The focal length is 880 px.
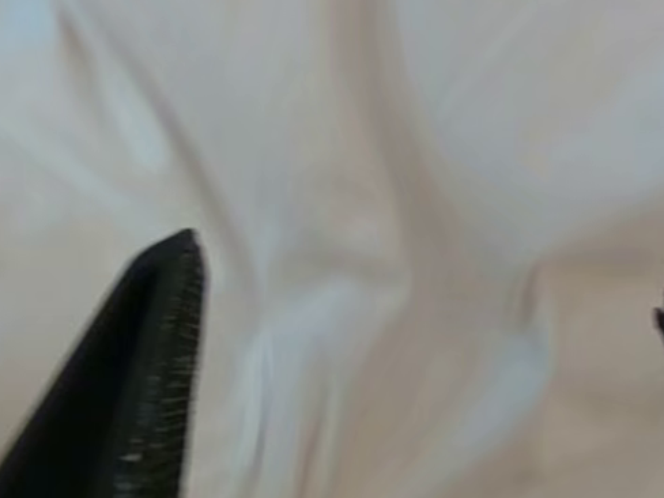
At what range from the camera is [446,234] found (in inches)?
11.13

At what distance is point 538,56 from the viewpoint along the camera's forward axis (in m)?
0.287

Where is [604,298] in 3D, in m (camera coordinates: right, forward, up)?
(0.092, 0.290, -0.017)

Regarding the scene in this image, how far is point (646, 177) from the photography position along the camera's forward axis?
28.4 centimetres

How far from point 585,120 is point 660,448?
114 millimetres

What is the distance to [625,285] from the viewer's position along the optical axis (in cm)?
29.2

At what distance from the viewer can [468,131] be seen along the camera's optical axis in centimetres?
27.8

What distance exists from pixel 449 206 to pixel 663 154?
0.073m

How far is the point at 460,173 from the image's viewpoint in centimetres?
28.0

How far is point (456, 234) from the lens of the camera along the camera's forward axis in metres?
0.284

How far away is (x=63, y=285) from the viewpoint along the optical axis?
0.262m

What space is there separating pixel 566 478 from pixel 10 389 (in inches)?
7.02

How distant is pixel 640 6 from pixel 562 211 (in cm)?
7.5

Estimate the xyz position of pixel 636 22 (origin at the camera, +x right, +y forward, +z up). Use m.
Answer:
(0.102, 0.293, 0.075)

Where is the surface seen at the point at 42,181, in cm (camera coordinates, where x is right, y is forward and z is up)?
(-8.4, 26.2, 1.9)

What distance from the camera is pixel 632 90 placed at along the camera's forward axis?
29.1cm
